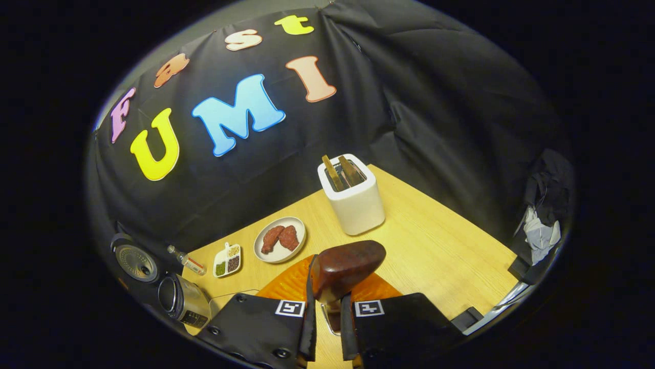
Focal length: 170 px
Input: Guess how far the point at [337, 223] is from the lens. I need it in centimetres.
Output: Estimated at 49 centimetres.
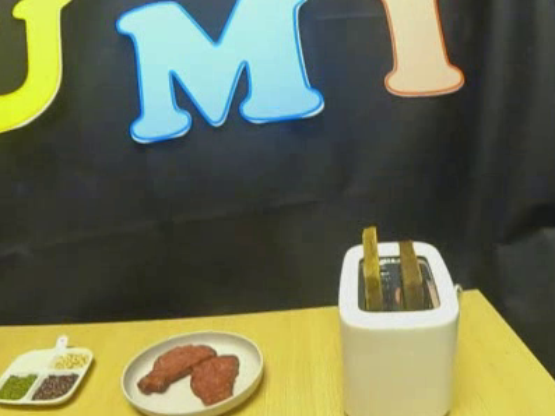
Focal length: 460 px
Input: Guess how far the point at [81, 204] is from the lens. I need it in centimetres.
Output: Estimated at 83 centimetres.
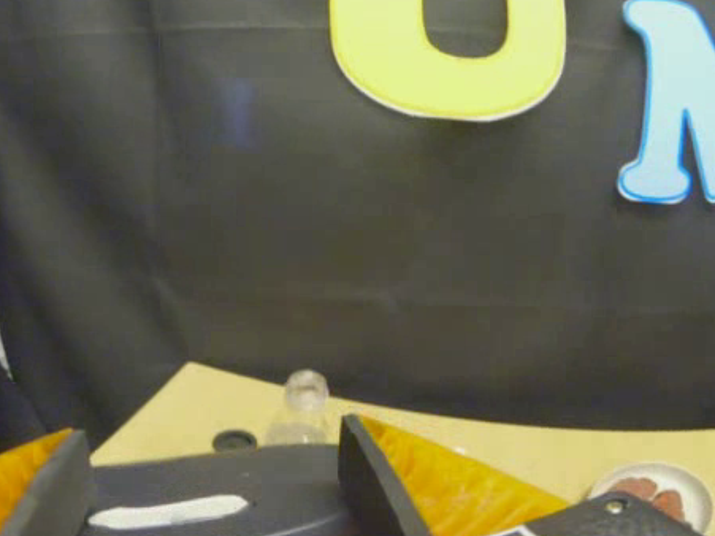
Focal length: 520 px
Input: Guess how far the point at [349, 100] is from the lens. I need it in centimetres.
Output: Estimated at 58 centimetres.
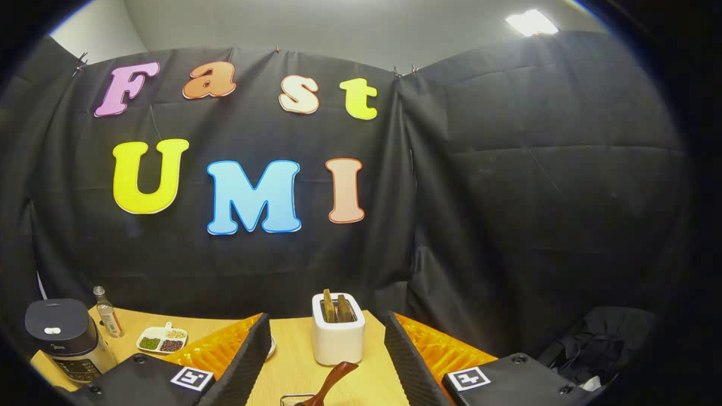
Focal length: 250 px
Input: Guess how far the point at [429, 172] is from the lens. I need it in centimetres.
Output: Estimated at 112 centimetres.
